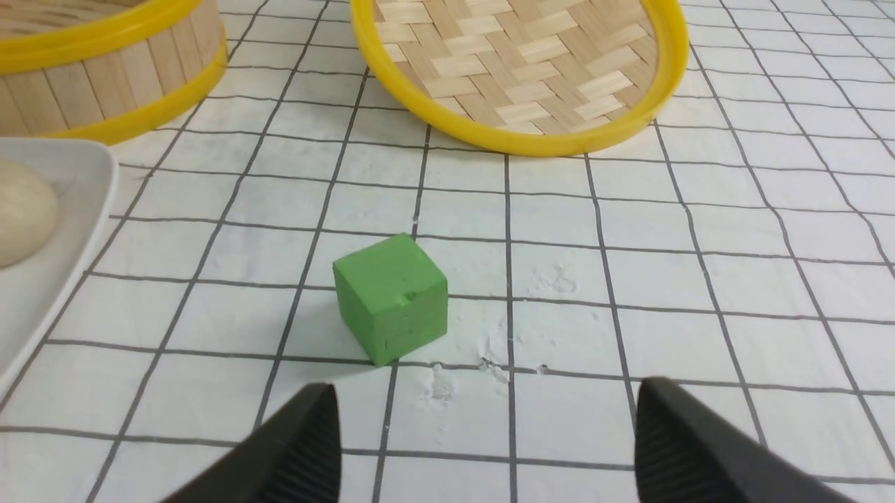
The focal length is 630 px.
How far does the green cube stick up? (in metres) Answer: 0.04
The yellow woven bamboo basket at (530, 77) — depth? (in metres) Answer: 0.42
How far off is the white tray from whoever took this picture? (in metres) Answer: 0.32
